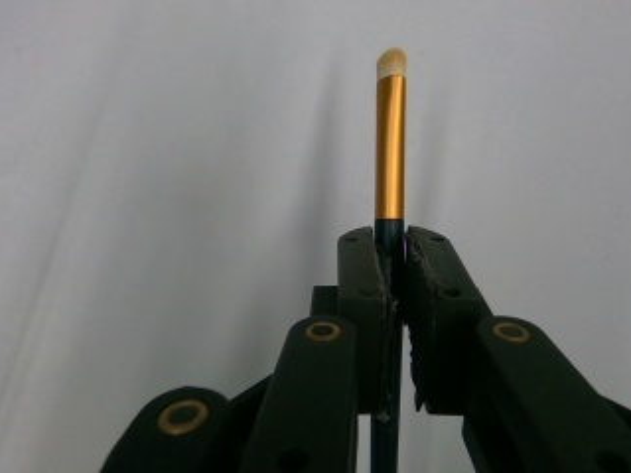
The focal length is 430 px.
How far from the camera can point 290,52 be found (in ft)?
0.536

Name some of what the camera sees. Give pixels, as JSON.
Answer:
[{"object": "slim brush", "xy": [389, 138]}]

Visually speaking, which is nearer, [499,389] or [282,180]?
[499,389]

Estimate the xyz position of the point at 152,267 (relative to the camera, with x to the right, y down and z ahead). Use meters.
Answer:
(-0.056, 0.011, 0.154)

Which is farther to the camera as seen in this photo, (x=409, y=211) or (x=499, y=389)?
(x=409, y=211)

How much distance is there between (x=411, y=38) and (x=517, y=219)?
0.081m

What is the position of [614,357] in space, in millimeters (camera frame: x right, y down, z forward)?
(107, 43, 143)

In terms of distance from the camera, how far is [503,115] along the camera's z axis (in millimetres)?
157

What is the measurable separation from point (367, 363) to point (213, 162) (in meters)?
0.106

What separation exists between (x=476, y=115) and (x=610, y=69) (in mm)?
59

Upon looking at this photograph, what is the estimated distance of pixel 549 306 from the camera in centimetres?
14.7

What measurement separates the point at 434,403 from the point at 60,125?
159mm

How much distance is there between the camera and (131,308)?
153 mm

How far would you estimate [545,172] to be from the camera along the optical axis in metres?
0.153

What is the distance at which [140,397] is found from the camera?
0.148 metres

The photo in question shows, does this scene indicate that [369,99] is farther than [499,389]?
Yes

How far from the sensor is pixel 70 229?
0.157m

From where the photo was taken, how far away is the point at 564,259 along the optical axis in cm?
14.9
